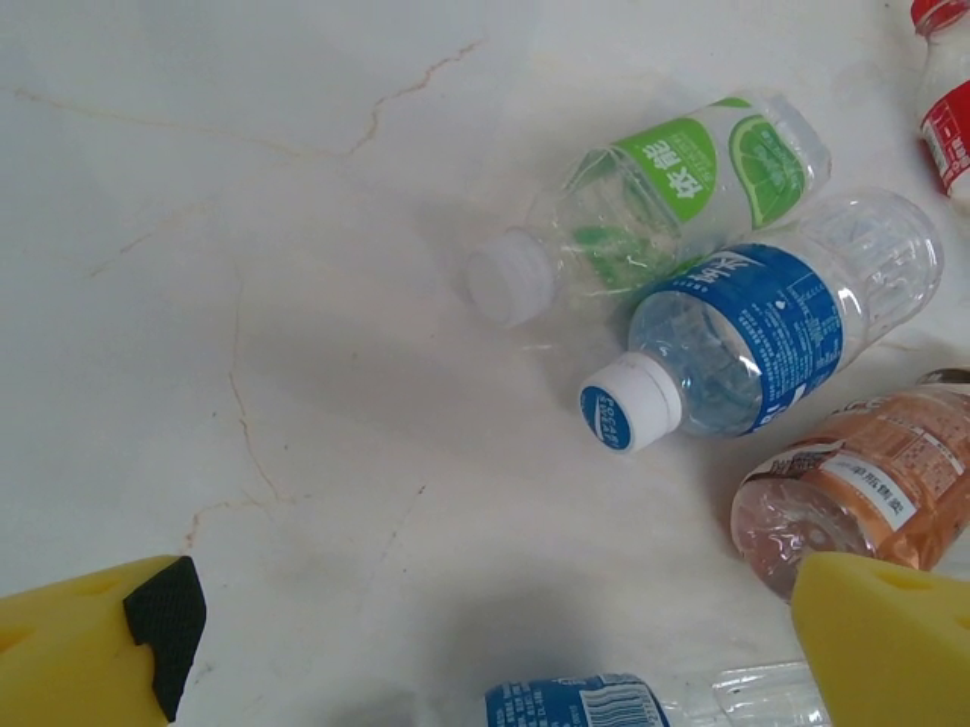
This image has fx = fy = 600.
Operator: In the camera image, which side of the blue-labelled bottle seen at <743, 333>, left or right, is the one farther from the gripper?
Robot: right
Operator: If you kept only the pixel columns with index below width / 2, would the white cap seen at <631, 405> still be visible?
Robot: no
